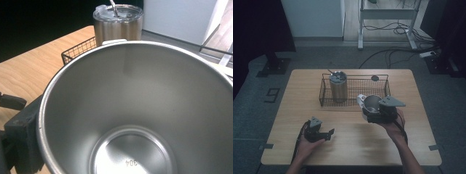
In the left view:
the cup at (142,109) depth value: 4 in.
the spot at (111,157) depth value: 4 in.
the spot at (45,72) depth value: 17 in.
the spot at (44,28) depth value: 40 in.
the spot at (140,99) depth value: 4 in.
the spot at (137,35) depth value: 11 in.
